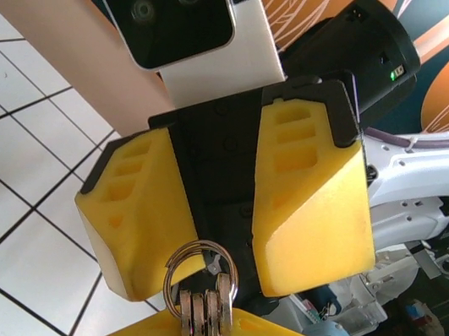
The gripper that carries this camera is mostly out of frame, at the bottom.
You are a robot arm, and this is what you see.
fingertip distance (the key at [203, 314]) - 2.7cm
